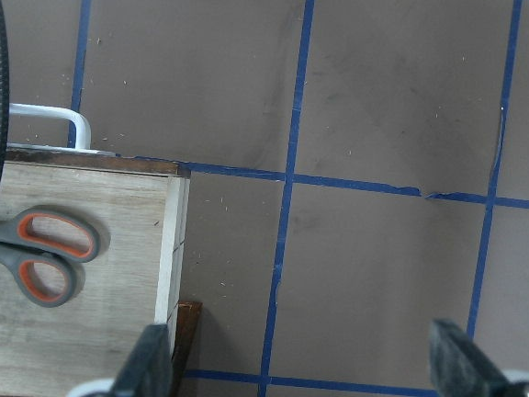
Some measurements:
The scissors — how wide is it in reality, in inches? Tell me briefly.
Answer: To fit around the scissors, the fingers should spread 2.9 inches.
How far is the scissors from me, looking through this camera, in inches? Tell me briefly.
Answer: The camera is separated from the scissors by 13.8 inches.
